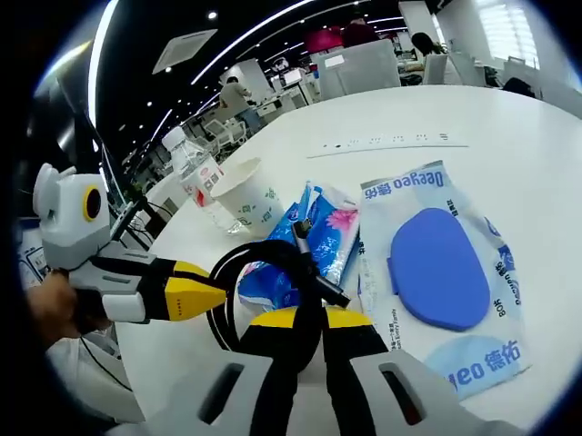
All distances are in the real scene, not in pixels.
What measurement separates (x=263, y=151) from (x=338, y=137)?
0.26 meters

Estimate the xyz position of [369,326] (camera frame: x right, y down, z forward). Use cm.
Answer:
(3.2, 5.3, 8.2)

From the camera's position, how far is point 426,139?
28.1 cm

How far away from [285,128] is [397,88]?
549mm

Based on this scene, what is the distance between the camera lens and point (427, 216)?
0.542ft

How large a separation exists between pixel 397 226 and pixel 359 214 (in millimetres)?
46

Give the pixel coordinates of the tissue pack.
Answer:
(314, 231)

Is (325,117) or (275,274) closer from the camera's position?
(275,274)

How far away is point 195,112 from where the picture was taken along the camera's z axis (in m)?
4.63

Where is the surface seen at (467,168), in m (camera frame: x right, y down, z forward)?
(0.235, -0.077, 0.197)

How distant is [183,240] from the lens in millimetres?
382

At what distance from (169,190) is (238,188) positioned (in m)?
1.88

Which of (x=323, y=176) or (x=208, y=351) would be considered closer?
(x=208, y=351)

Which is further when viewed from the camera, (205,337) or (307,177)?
(307,177)

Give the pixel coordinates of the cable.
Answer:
[273,259]

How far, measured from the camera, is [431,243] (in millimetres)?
147

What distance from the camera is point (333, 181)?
297 millimetres

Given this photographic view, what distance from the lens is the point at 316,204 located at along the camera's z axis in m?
0.20

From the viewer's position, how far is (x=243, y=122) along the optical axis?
3090 mm
